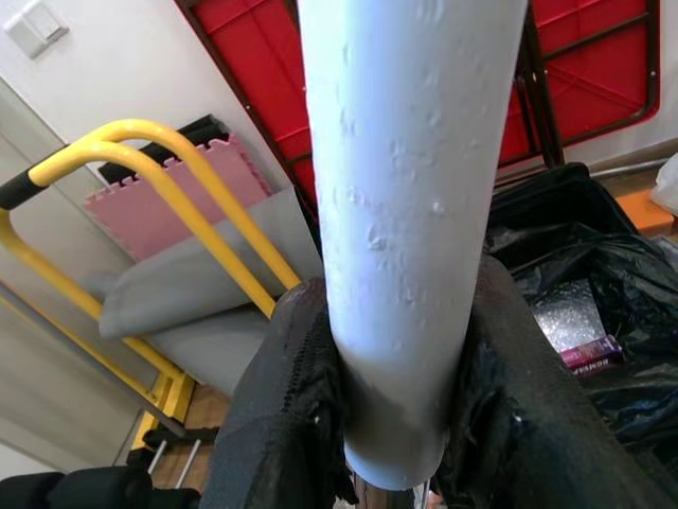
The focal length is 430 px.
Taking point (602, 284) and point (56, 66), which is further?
point (56, 66)

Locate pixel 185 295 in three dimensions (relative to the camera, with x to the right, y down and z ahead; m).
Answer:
(-0.361, 0.114, 1.023)

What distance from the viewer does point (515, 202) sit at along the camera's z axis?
2.541ft

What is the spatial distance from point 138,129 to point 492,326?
0.864m

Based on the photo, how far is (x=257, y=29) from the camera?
2.910 feet

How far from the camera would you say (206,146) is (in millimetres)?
1102

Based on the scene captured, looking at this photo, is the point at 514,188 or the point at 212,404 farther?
the point at 212,404

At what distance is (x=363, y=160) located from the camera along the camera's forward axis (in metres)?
0.061

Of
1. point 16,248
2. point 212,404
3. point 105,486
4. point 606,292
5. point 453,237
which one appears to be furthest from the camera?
point 212,404

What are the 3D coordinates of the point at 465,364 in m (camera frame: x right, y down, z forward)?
(0.020, 0.018, 0.067)

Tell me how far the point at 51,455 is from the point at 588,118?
1453 millimetres

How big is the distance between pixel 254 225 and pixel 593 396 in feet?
2.235

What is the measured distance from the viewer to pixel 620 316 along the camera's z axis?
0.661 meters

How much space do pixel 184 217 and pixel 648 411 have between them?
822mm

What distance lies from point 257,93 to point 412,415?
1.001 meters

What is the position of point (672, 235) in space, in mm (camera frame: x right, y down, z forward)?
(694, -24, 877)

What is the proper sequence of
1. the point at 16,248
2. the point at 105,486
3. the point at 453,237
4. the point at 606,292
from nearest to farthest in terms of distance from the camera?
the point at 453,237 → the point at 105,486 → the point at 606,292 → the point at 16,248

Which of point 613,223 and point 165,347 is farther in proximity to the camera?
point 165,347

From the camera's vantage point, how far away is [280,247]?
101.3 cm

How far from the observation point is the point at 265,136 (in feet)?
3.368

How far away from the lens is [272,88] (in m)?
0.963

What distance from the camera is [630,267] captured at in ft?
2.030
